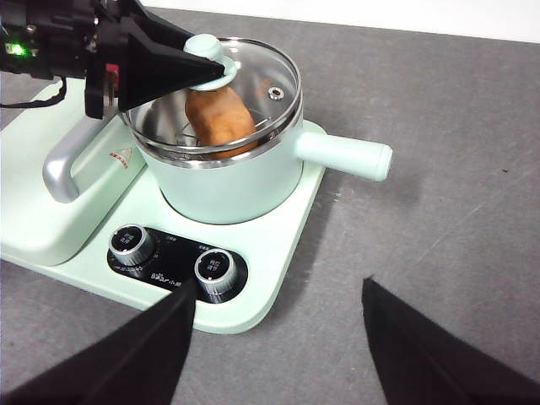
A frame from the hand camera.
<question>Is the lid or the small steamer nearer my end effector? Reply in plain English.</question>
<answer>The nearer one: the small steamer.</answer>
<question>fingertips to the side handle, forward component along the tool axis only? Reply in plain English.</question>
<answer>Roughly 21.3 cm.</answer>
<question>teleop check: sideways distance from claw to the side handle? Reply in plain English.</question>
<answer>Something like 5.9 cm to the right.</answer>
